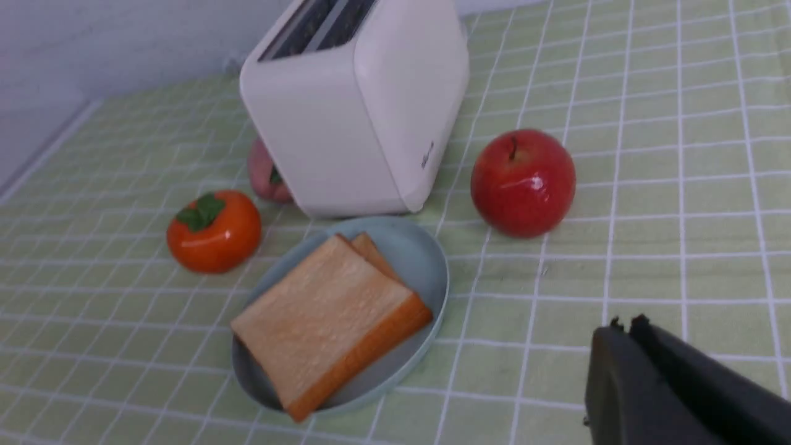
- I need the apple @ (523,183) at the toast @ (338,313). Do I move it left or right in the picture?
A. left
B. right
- A. left
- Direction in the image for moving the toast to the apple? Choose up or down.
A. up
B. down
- A. up
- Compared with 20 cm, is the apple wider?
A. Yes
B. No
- B. No
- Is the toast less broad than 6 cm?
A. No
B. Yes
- A. No
